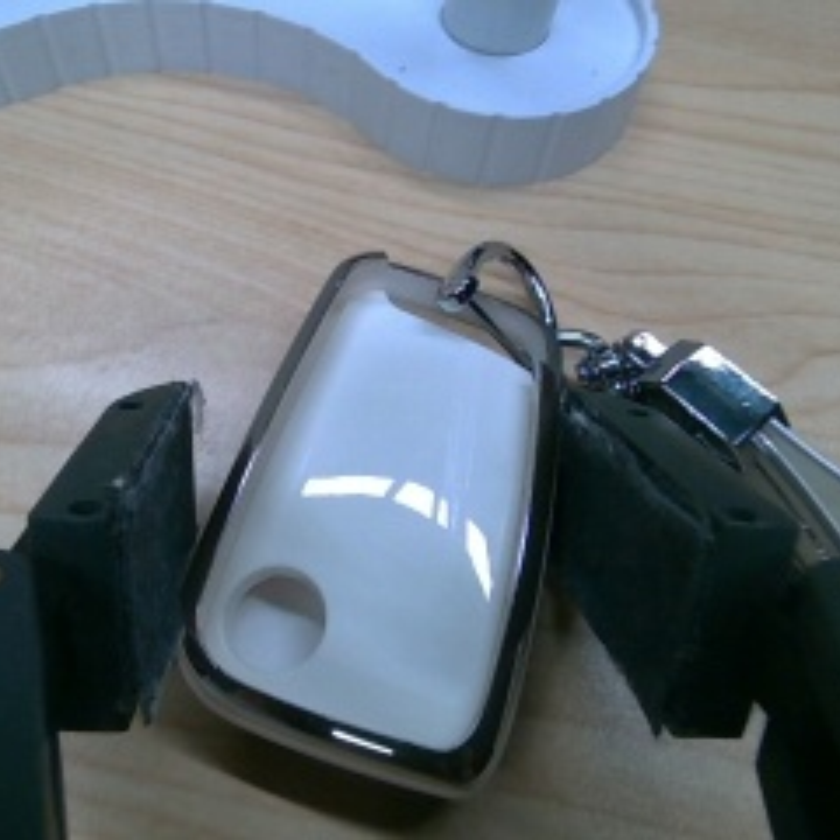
Query: Determine the physical width of the white key fob. Measure in m.
Result: 0.040 meters
